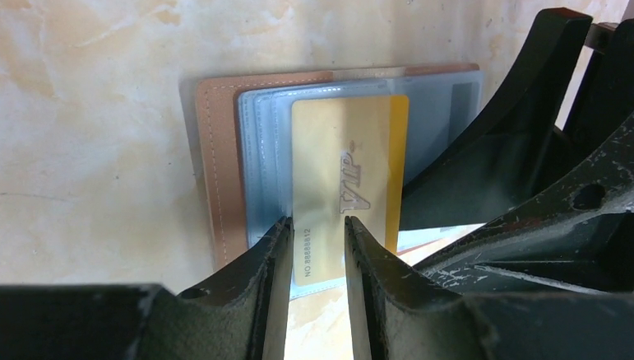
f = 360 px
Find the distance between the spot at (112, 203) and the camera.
Approx. 12.1 cm
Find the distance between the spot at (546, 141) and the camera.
Approx. 15.9 cm
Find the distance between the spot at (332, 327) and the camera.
Approx. 19.3 cm
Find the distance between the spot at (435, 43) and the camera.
Approx. 18.4 cm
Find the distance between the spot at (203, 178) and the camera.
Approx. 13.6 cm
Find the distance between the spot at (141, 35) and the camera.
Approx. 11.4 cm
